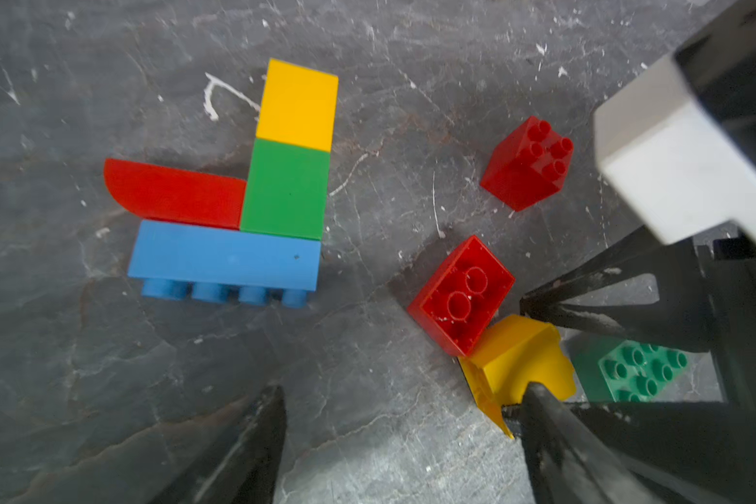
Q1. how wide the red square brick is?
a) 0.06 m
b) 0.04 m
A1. b)

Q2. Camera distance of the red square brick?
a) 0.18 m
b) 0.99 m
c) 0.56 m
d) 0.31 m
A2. a)

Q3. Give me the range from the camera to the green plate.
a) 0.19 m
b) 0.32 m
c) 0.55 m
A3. a)

